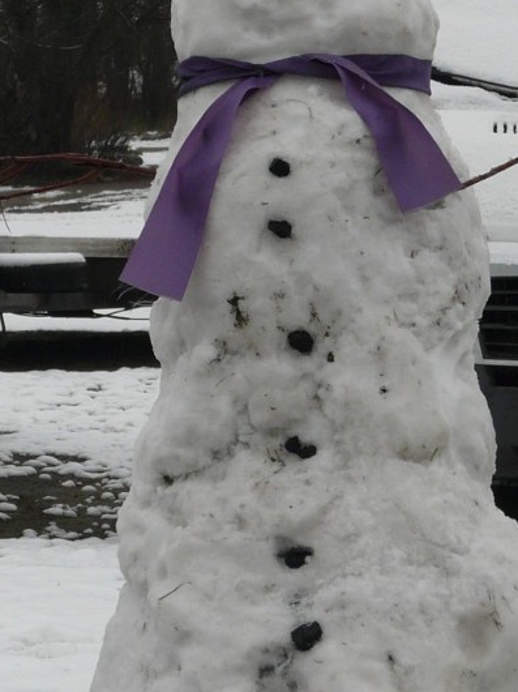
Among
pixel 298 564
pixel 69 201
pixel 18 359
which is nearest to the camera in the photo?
pixel 298 564

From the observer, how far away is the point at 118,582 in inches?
247

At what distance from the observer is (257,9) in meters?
3.12

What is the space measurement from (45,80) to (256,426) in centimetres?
2330

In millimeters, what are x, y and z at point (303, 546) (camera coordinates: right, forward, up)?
(69, 2928, -307)

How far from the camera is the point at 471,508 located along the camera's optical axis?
301 centimetres

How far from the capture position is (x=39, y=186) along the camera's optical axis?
391cm

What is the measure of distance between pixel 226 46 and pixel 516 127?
3.11m

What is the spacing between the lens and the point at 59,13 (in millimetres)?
27422

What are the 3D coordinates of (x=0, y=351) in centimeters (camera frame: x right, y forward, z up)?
(-170, 1253, -3)

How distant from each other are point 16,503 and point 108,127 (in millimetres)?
19818

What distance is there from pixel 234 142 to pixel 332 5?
0.29 m

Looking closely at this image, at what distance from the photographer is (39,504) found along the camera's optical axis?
7851 millimetres

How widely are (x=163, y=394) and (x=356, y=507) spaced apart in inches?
15.6

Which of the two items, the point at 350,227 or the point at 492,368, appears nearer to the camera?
the point at 350,227

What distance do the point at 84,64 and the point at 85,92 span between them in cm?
44

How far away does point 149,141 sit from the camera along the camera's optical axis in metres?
24.3

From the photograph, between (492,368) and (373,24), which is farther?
(492,368)

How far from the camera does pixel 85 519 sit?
7511 mm

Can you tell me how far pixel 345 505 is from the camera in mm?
2944

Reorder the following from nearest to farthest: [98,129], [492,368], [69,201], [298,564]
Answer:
[298,564]
[492,368]
[69,201]
[98,129]

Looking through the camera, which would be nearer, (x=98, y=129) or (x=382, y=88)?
(x=382, y=88)

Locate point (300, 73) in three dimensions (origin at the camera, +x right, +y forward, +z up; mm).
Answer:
(69, 3119, 453)
